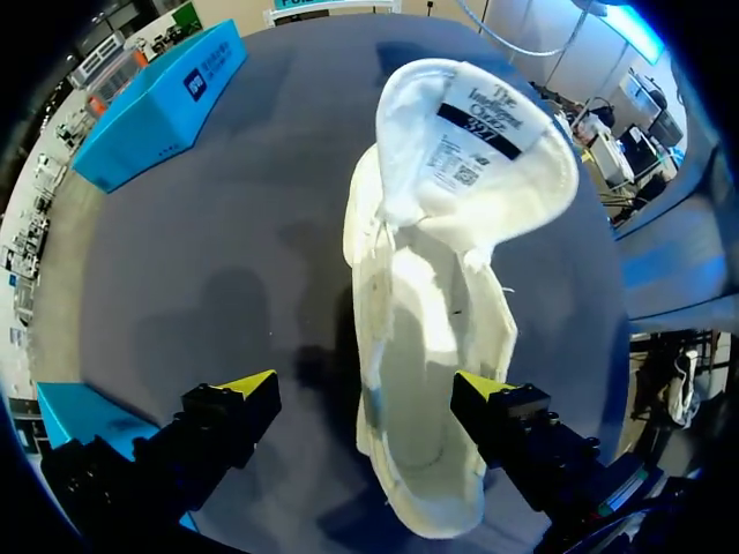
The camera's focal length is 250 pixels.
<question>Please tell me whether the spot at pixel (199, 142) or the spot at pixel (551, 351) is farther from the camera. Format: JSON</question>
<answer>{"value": "spot at pixel (199, 142)"}</answer>
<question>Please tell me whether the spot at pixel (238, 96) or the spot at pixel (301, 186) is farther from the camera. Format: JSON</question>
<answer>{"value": "spot at pixel (238, 96)"}</answer>
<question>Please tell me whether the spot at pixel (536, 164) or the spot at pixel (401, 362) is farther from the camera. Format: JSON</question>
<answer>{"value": "spot at pixel (401, 362)"}</answer>
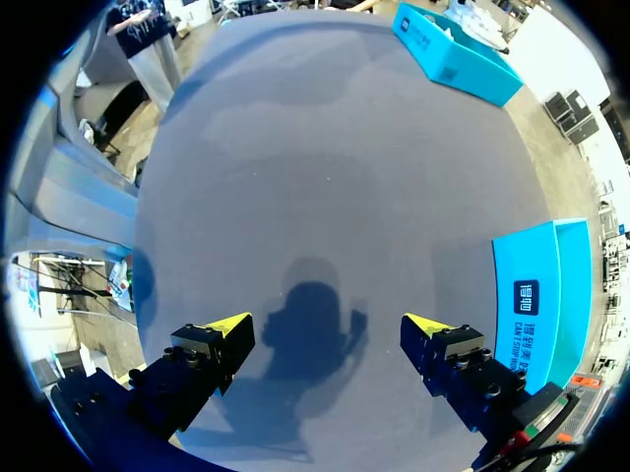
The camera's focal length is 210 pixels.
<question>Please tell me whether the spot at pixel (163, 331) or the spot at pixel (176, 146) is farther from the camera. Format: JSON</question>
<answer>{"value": "spot at pixel (176, 146)"}</answer>
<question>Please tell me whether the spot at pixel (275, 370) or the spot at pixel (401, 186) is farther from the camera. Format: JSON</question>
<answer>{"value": "spot at pixel (401, 186)"}</answer>
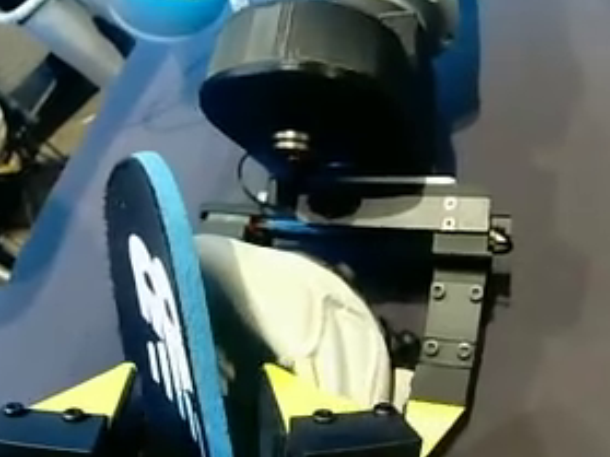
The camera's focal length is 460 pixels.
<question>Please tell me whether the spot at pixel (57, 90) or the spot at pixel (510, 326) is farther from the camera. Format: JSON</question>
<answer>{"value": "spot at pixel (57, 90)"}</answer>
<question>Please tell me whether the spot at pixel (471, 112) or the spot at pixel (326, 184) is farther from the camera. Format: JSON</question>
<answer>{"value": "spot at pixel (471, 112)"}</answer>
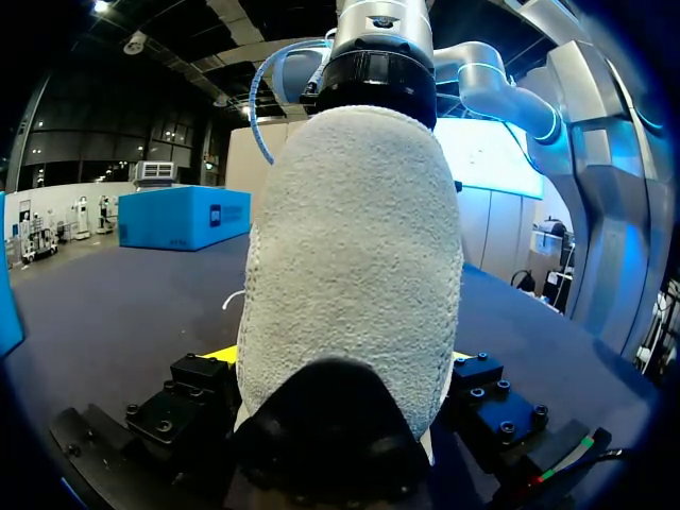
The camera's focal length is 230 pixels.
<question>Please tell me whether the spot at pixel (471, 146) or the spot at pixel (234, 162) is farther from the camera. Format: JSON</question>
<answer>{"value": "spot at pixel (234, 162)"}</answer>
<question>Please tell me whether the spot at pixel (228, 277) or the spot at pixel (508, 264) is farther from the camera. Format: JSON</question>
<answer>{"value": "spot at pixel (508, 264)"}</answer>
